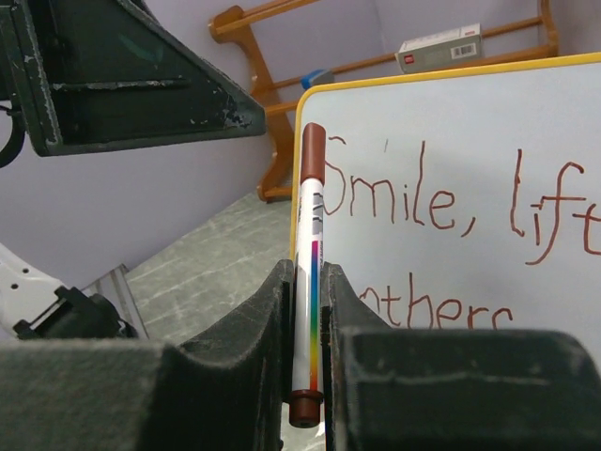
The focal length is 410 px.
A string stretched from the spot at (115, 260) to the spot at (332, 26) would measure 628 millimeters.
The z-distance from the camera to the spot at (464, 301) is 304 millimeters.
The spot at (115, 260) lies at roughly 767 millimeters from the camera.
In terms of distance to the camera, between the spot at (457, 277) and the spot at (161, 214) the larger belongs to the spot at (161, 214).
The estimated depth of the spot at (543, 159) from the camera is 262 millimeters.
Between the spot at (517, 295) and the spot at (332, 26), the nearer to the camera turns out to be the spot at (517, 295).
